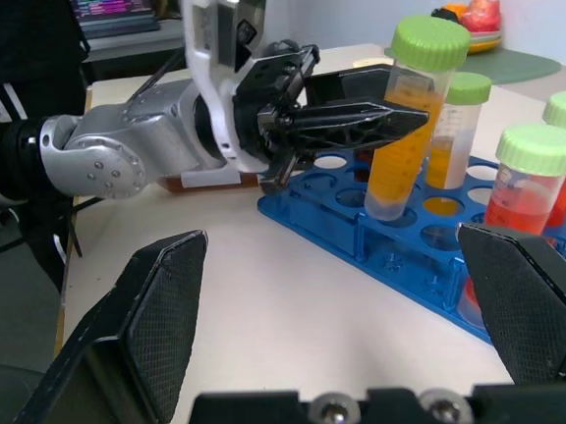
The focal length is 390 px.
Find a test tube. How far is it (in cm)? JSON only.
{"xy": [430, 46], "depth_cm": 18.0}
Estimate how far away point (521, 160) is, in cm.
16.6
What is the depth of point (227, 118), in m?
0.21
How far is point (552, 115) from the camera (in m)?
0.20
